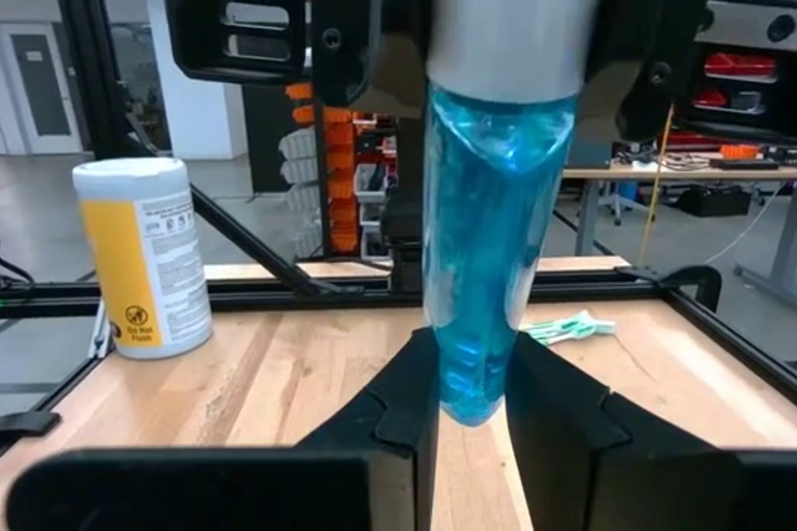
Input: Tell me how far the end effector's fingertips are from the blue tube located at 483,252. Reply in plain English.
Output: The fingertips are 3.7cm from the blue tube located at 483,252.
